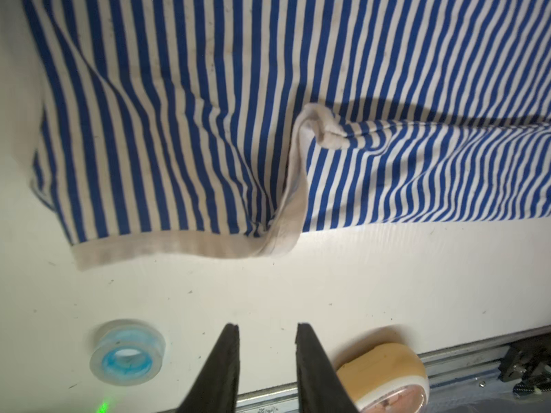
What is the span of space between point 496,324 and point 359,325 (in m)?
0.20

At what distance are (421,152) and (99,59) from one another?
20.2 centimetres

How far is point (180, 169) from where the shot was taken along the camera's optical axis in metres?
0.14

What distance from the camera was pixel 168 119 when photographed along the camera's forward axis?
12.8 cm

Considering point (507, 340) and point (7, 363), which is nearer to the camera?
point (7, 363)

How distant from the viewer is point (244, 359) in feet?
0.73

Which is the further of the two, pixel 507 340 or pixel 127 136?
pixel 507 340

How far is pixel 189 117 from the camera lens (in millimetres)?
130

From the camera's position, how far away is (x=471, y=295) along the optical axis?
0.839 ft

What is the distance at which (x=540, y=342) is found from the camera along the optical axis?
0.32 metres

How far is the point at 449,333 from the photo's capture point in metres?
0.28

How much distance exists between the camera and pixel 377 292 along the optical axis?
0.22m

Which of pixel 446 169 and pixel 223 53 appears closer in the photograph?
pixel 223 53

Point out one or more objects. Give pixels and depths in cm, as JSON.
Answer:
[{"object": "blue tape roll", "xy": [127, 352], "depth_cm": 18.0}]

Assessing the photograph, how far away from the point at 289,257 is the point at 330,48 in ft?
0.45

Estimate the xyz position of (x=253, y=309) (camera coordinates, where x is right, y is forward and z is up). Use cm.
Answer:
(-1.9, 19.8, -8.4)

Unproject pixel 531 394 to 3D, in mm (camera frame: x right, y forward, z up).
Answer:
(421, 389, -288)

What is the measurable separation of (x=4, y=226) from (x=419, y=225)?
0.29 metres
